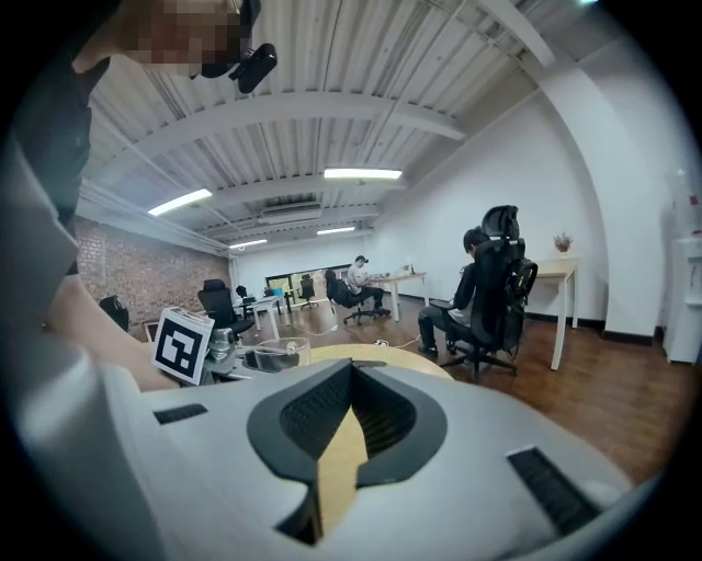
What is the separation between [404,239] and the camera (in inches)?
158.91

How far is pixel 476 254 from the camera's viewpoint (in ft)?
2.55

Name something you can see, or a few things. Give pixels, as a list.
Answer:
- glass (275, 354)

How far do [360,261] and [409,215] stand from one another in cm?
167.4

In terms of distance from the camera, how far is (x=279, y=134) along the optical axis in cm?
168.0

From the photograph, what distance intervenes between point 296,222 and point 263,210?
1.34m

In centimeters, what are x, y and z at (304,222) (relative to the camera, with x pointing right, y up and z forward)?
(-136.5, 170.0, 475.3)

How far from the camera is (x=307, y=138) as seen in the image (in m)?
1.89

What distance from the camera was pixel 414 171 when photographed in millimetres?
2899

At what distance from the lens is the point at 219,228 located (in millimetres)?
3918

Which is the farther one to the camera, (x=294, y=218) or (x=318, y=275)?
(x=318, y=275)

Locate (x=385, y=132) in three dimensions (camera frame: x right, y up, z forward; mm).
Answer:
(523, 2171, 1942)

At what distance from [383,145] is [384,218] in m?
2.57

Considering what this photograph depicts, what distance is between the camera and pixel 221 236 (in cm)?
400.0

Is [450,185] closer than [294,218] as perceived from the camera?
Yes

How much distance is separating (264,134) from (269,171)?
865mm

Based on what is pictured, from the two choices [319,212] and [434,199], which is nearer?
[434,199]

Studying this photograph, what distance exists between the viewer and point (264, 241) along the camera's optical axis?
15.327 ft
